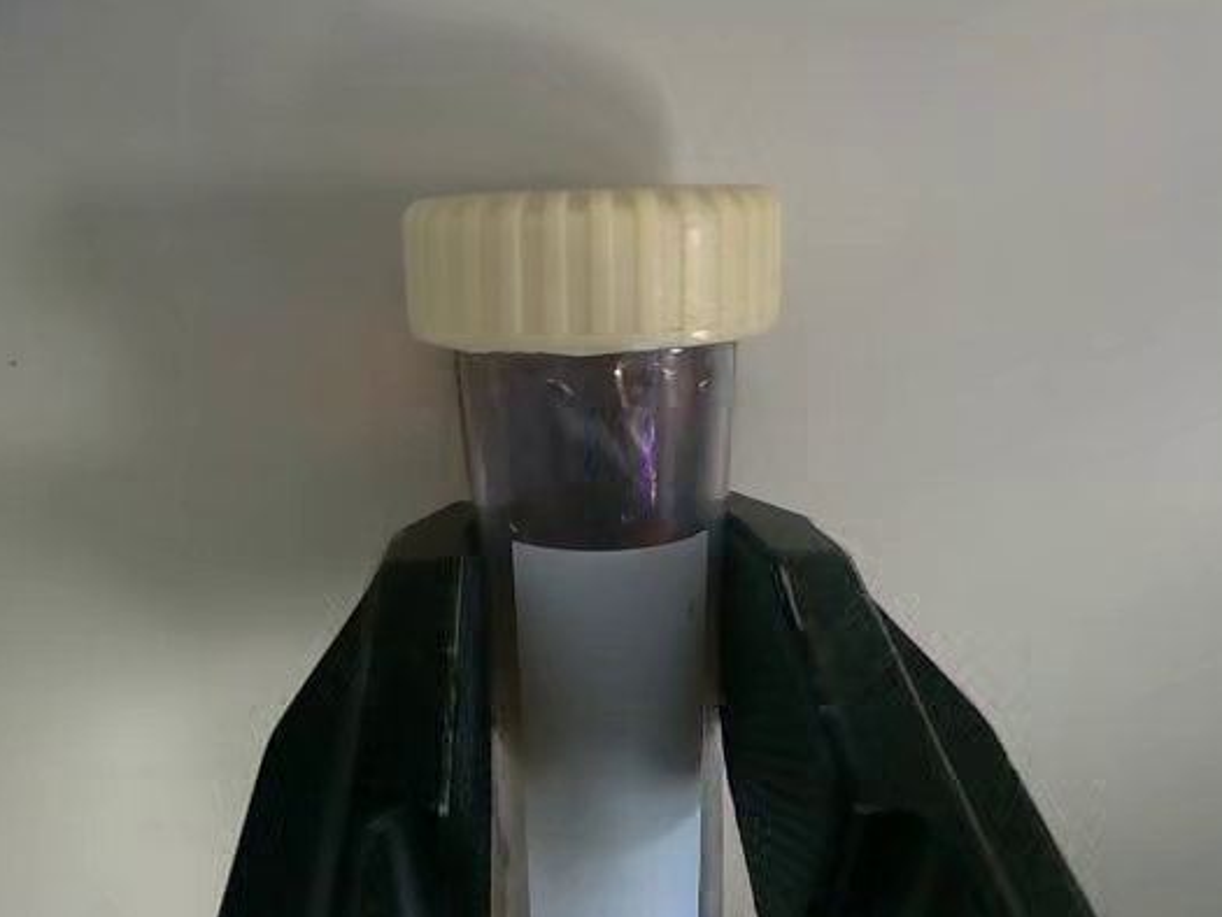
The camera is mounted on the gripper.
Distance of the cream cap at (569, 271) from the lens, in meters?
approximately 0.073 meters
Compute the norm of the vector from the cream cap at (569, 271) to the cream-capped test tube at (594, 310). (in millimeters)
approximately 4 millimeters
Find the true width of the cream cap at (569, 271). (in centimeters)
approximately 1.3 centimeters
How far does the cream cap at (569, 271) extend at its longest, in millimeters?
approximately 32 millimeters
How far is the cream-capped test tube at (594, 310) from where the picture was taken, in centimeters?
approximately 7.3 centimeters
